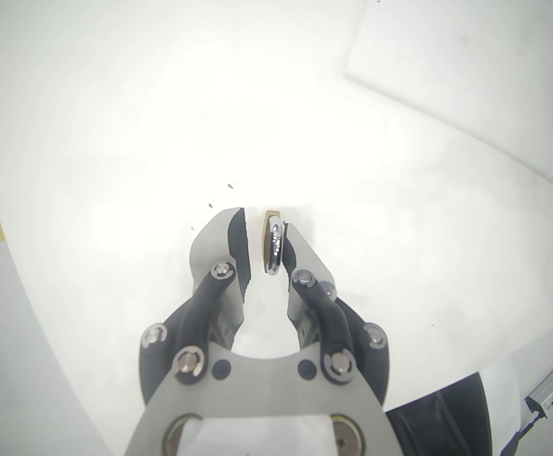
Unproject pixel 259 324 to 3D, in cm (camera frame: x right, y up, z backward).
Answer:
(-0.8, -8.5, -17.8)

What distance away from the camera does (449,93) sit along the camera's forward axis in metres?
0.161

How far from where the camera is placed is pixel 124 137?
0.540ft

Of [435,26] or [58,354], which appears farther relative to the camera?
[58,354]

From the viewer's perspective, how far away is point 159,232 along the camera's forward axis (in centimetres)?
17.1

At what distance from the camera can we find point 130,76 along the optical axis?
0.161 m

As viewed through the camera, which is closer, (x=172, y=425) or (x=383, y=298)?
(x=172, y=425)

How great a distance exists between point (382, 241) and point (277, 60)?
17.1cm

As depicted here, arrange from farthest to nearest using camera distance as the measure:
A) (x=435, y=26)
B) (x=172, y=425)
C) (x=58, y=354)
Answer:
(x=58, y=354), (x=435, y=26), (x=172, y=425)

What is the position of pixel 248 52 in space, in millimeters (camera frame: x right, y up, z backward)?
(-16, 141, -160)

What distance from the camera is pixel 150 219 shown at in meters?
0.170

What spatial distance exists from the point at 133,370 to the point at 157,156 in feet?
0.637

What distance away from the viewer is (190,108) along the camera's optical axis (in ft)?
0.535

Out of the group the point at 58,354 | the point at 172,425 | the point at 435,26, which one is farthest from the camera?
the point at 58,354

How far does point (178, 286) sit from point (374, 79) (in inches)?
9.30

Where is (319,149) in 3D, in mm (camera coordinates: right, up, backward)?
(41, 63, -166)

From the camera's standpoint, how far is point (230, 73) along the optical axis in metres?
0.161

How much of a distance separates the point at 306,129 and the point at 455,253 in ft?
0.551

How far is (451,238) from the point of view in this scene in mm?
172

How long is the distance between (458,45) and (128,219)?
0.321m

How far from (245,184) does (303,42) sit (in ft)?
0.405

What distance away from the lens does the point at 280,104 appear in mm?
163

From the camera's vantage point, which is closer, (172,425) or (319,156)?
(172,425)
